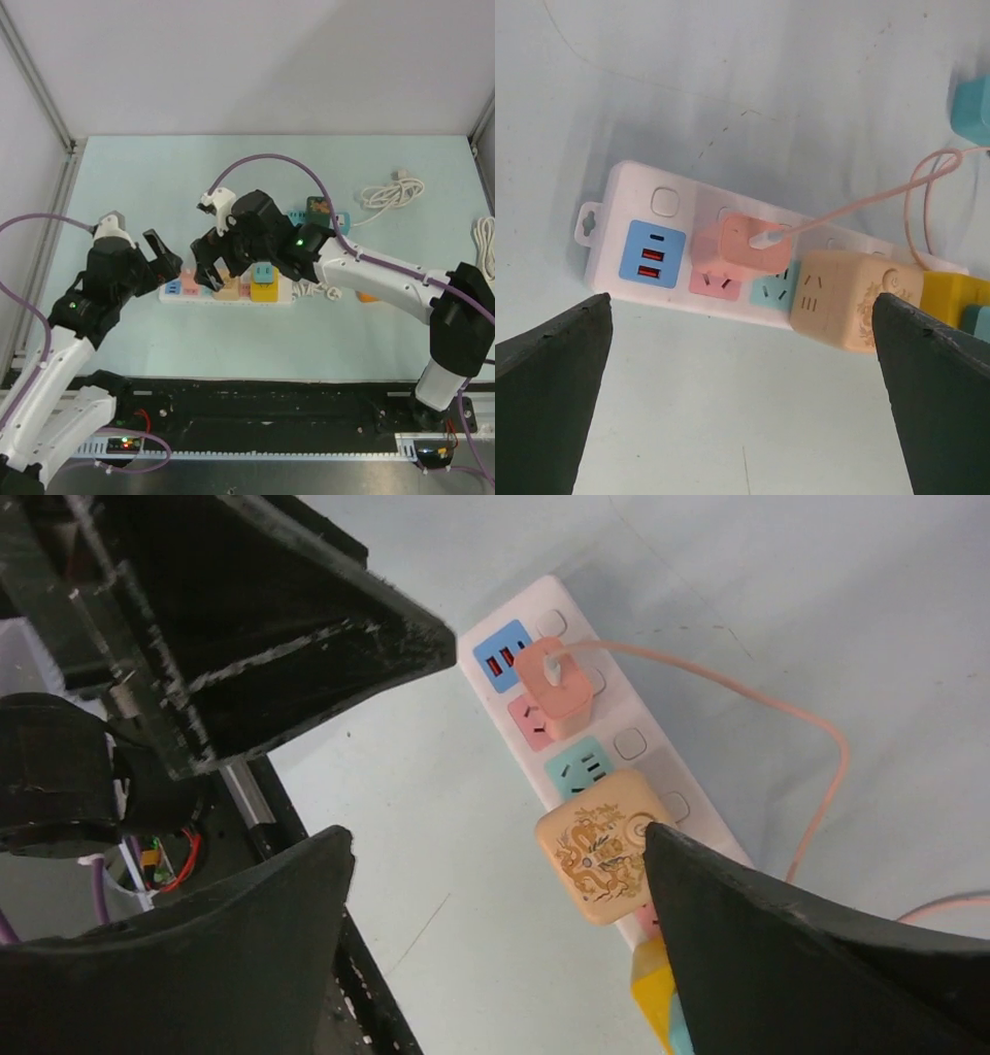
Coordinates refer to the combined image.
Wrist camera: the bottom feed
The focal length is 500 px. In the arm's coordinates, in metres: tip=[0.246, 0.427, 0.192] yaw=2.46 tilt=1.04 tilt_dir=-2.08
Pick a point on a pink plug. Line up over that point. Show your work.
Pink plug: at (554, 683)
Where the gripper would land: (551, 836)
Offset right in the picture ≈ 0.001 m
Offset up in the picture ≈ 0.075 m
Picture right, in the arm's axes = (cos(yaw), sin(yaw)) = (cos(2.46), sin(2.46)) = (-0.777, 0.630)
Picture up, in the arm's axes = (-sin(yaw), cos(yaw)) = (-0.630, -0.777)
Move = offset right · picture right + offset up · picture up = 0.001 · (-0.777, 0.630) + 0.075 · (-0.630, -0.777) = (-0.048, -0.058) m
New position = tip + move = (0.246, 0.427) + (-0.048, -0.058) = (0.198, 0.369) m
Length of the move = √((-0.048)² + (-0.058)²) = 0.075 m
Lined up before the move (within 0.02 m)? 0.075 ≥ 0.02, so no
